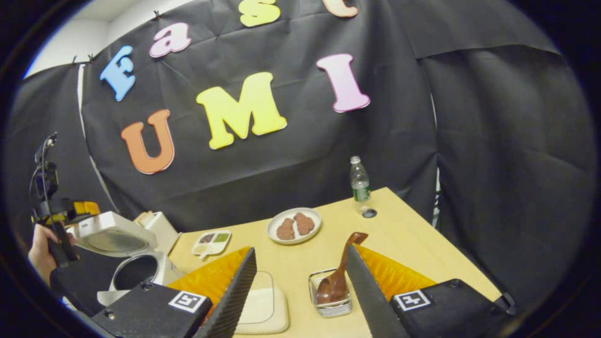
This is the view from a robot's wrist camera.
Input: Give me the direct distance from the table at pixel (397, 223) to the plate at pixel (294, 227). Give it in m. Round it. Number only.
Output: 0.36
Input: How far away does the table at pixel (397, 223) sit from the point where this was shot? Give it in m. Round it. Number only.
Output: 0.56
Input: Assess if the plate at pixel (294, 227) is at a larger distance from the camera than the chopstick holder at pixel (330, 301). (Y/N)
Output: Y
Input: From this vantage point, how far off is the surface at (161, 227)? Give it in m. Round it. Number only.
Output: 0.69
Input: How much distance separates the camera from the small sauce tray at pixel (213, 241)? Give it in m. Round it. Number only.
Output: 0.70
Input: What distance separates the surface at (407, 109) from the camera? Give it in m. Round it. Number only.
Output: 0.85
